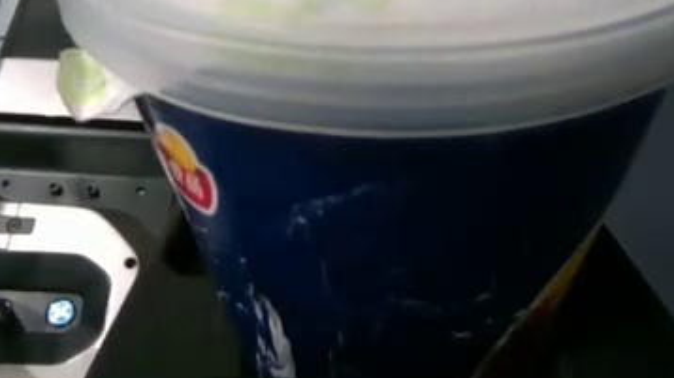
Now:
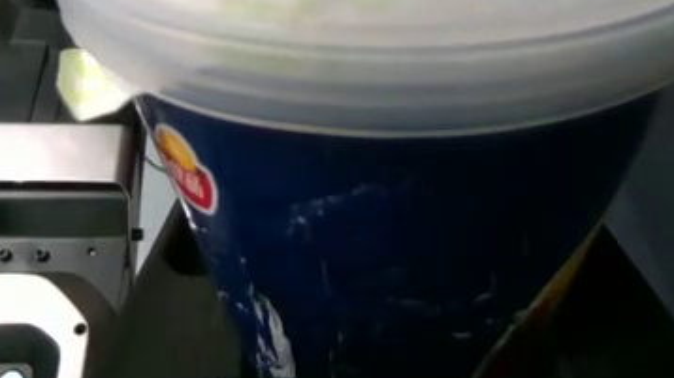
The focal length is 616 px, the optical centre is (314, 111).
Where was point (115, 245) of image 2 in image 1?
[163, 186]
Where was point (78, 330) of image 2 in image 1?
[128, 263]
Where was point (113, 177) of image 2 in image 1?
hidden
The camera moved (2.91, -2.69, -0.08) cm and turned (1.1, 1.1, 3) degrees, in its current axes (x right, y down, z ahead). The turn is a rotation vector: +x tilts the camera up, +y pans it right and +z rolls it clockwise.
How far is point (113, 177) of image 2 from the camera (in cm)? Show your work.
Match in image 1: hidden, so can't triangulate
Depth ≈ 42.1 cm
